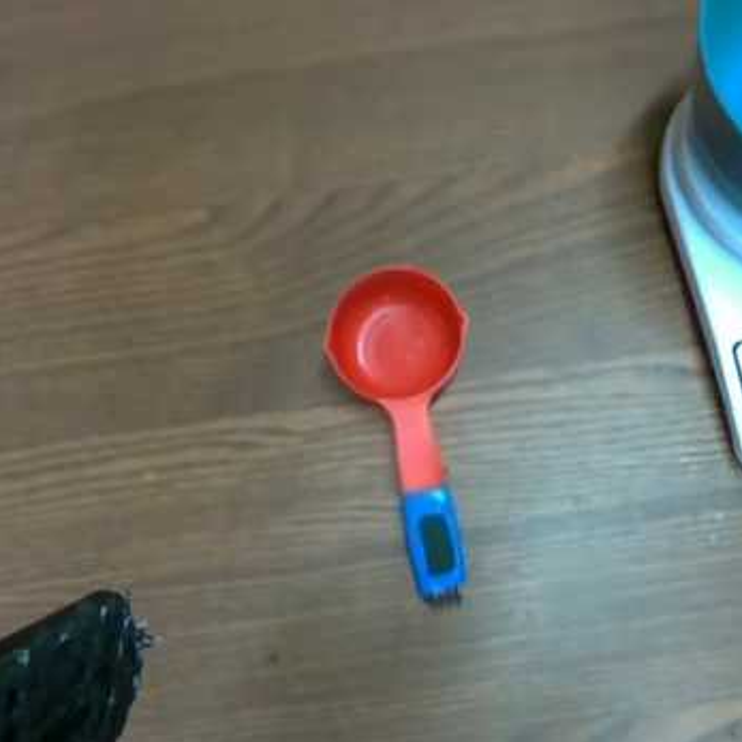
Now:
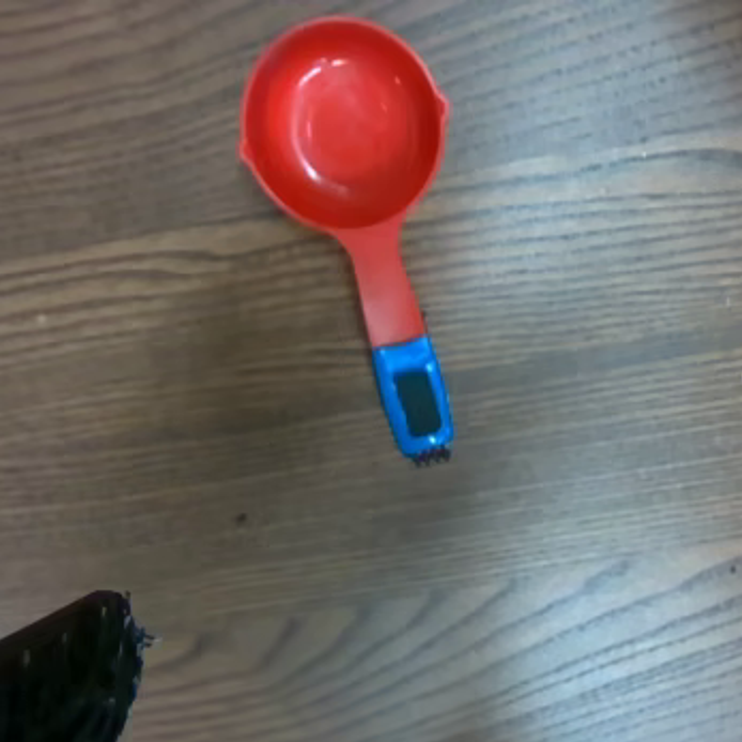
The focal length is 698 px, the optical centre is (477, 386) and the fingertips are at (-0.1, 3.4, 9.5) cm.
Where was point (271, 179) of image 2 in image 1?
[343, 368]
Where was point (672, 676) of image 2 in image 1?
out of view
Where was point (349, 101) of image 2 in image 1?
[399, 325]
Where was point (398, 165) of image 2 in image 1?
[431, 360]
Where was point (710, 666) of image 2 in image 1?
out of view
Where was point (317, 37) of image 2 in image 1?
[382, 281]
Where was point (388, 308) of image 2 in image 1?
[417, 462]
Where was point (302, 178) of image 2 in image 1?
[364, 369]
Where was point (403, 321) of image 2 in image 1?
[428, 473]
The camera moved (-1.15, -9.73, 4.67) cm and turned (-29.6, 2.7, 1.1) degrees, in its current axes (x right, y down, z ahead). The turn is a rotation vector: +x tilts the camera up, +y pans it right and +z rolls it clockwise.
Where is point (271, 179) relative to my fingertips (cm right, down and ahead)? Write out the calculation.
In image 1: (343, 368)
Lens distortion: small
With the camera's turn undone = (343, 368) rotated by (29.6, -2.7, -1.1) degrees = (278, -34)
Parallax in y = -34 - 179 = -213 px
Pixels from centre = -34 - 386 = -420 px
Depth = (focal length * move down - pixels from centre * move ahead) / parallax = (698 * (-9.73) - (-420) * 4.67) / (-213) = (-6791.54 - (-1961.4)) / (-213) = -4830.14 / (-213) = 22.7 cm
Right of the camera = (x - centre x) * depth / focal length = (271 - 477) * 22.7 / 698 = -6.7 cm
Down from the camera = (y - centre y) * depth / focal length = (179 - 386) * 22.7 / 698 = -6.7 cm
From the fingertips = (right, down, depth) - fingertips = (-6.7, -6.7, 22.7) - (-0.1, 3.4, 9.5) = (-6.6, -10.1, 13.2) cm
Between the fingers? no
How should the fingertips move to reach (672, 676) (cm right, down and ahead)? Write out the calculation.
In image 1: out of view, so can't triangulate
Estimated depth: about 30.3 cm
Right of the camera = (x - centre x) * depth / focal length = (672 - 477) * 30.3 / 698 = 8.5 cm
Down from the camera = (y - centre y) * depth / focal length = (676 - 386) * 30.3 / 698 = 12.6 cm
From the fingertips = (right, down, depth) - fingertips = (8.5, 12.6, 30.3) - (-0.1, 3.4, 9.5) = (8.6, 9.2, 20.8) cm
Between the fingers? no
